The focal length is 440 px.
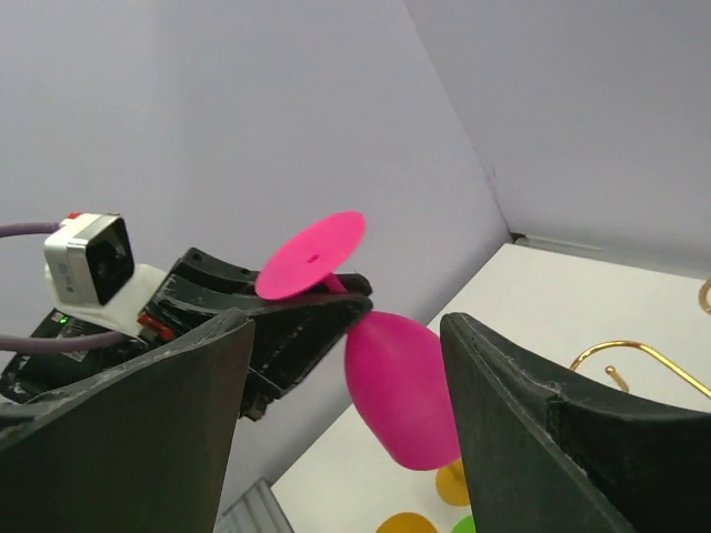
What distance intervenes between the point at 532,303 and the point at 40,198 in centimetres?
79.7

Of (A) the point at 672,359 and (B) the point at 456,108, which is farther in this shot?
(B) the point at 456,108

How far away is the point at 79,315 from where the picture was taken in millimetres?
243

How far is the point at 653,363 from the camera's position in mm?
603

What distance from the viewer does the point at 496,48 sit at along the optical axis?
69.7cm

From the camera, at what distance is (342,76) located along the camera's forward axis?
0.737m

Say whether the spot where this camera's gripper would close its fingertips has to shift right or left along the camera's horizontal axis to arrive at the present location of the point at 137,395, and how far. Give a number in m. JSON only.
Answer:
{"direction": "left", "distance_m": 0.035}

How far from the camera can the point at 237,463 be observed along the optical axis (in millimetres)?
798

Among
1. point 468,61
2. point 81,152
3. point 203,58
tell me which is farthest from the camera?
point 468,61

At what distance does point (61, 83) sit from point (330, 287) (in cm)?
52.4

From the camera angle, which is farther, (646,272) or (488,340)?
(646,272)

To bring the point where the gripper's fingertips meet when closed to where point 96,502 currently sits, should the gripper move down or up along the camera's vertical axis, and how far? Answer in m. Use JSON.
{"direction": "down", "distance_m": 0.017}

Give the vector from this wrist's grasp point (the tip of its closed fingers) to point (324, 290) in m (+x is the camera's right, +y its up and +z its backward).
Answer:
(-0.014, 0.002, -0.113)

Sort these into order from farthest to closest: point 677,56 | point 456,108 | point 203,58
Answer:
point 456,108 > point 203,58 > point 677,56

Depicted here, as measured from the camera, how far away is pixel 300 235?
27.6 centimetres

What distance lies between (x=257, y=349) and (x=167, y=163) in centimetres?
47.0

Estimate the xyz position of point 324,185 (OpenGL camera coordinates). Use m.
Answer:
(-0.048, 0.135, -0.764)

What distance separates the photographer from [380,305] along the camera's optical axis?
2.890ft

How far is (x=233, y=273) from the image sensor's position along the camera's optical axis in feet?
0.923

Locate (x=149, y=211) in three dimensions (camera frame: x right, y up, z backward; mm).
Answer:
(-296, 76, -632)

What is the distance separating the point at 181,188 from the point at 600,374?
675 millimetres

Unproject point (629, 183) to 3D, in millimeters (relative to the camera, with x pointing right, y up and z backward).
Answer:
(443, 128, -692)

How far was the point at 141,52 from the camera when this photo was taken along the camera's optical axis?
58.8 cm

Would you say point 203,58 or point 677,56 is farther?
point 203,58

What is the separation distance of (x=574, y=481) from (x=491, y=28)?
0.754 meters

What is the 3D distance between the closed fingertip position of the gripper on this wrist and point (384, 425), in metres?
0.152

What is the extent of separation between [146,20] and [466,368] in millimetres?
662
